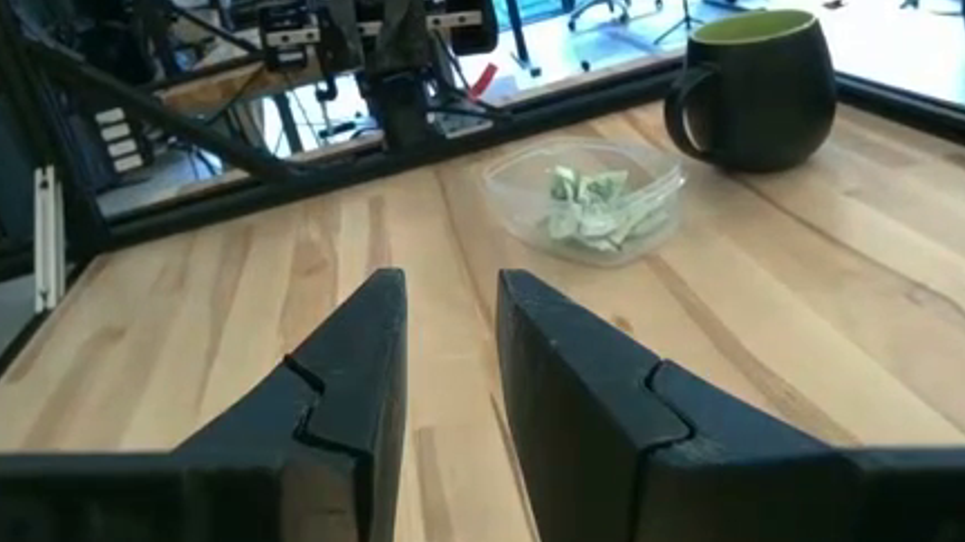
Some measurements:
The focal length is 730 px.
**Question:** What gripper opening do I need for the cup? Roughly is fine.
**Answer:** The width of the cup is 11 centimeters.

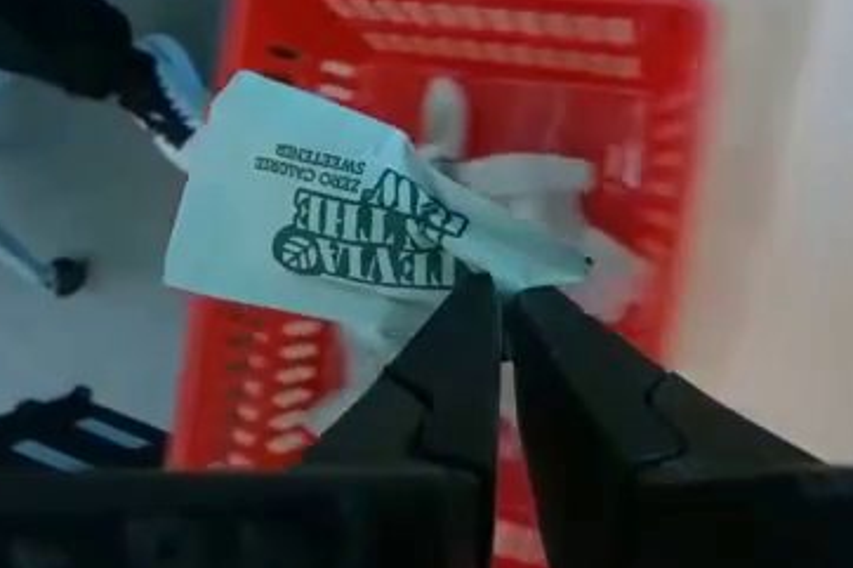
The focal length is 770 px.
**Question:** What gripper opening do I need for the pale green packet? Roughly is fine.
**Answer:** The width of the pale green packet is 3 centimeters.

